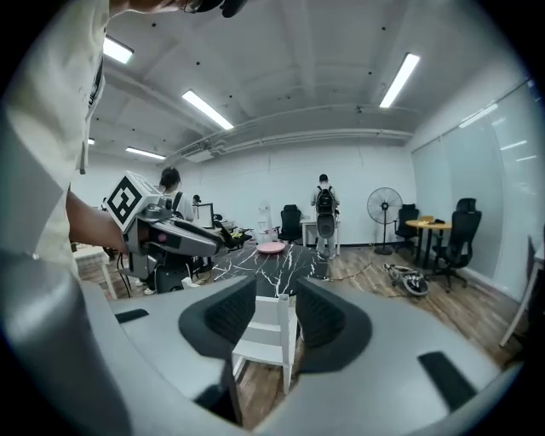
Query: What is the depth value of the table at x=264, y=264?
Result: Roughly 83 cm.
Query: What is the depth value of point x=203, y=119?
Result: Roughly 245 cm.
Query: What is the depth value of point x=232, y=242?
Result: Roughly 256 cm.
Query: What is the depth value of point x=206, y=108?
Result: Roughly 160 cm.
Query: What is the depth value of point x=268, y=111?
Result: Roughly 278 cm.
